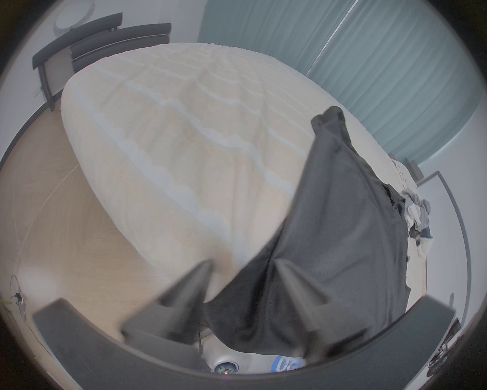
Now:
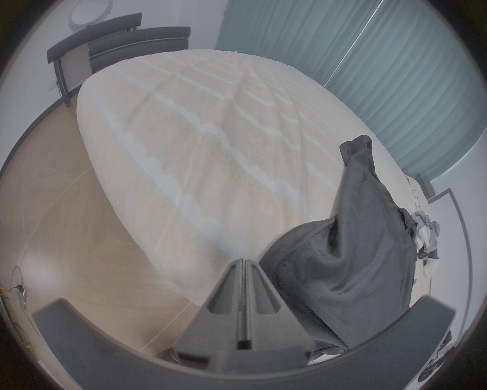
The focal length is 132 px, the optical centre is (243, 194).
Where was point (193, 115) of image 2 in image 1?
[157, 93]
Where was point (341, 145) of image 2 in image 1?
[312, 120]
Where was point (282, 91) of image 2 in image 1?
[252, 74]
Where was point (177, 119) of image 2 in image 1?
[143, 98]
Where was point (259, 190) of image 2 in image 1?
[211, 145]
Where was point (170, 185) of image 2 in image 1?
[129, 146]
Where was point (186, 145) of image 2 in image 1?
[147, 116]
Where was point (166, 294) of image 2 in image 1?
[153, 286]
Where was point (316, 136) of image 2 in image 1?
[284, 108]
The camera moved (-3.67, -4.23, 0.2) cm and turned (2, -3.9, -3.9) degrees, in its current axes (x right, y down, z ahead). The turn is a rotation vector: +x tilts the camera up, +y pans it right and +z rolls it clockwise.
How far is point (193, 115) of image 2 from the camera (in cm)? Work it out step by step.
In image 1: (157, 93)
Lens distortion: too large to triangulate
Depth ≈ 14.5 cm
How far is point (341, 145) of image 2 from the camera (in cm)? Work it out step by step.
In image 1: (312, 120)
Lens distortion: too large to triangulate
Depth ≈ 24.8 cm
